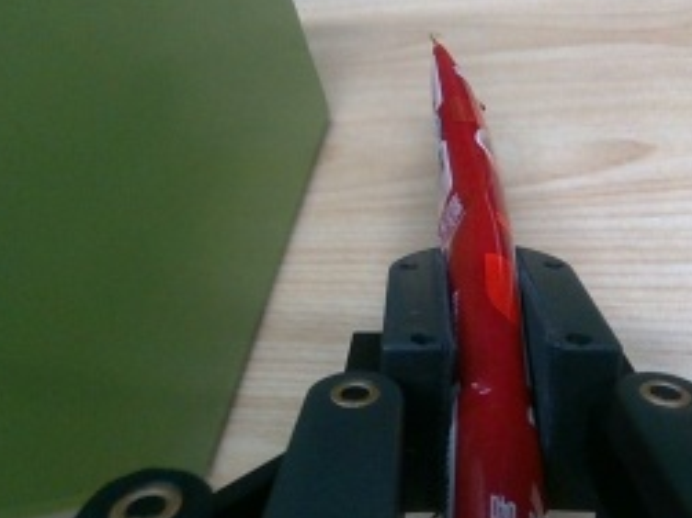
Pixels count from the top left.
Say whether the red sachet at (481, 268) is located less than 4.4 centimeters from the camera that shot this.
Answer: No
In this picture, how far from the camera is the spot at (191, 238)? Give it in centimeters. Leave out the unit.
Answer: 12
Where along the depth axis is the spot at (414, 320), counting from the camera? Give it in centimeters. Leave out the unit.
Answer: 8
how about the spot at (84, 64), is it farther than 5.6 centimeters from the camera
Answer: Yes
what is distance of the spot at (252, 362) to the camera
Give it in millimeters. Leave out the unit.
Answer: 148
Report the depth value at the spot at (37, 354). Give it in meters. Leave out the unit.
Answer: 0.09
